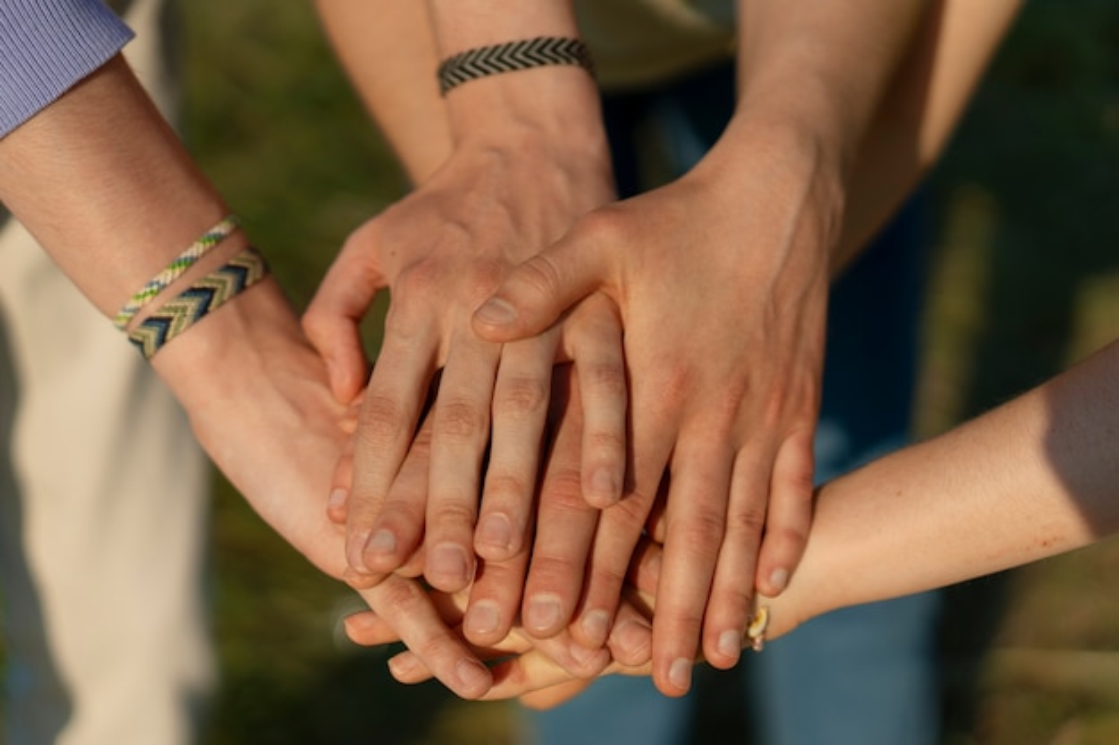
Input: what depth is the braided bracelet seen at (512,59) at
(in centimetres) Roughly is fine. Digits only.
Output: 90
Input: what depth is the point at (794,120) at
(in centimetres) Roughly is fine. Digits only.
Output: 88
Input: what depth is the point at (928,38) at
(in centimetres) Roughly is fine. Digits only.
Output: 95
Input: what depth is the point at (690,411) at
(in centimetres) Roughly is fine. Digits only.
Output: 86
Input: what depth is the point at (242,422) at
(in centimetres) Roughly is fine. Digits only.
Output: 88
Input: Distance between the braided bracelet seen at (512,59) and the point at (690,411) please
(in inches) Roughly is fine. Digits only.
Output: 6
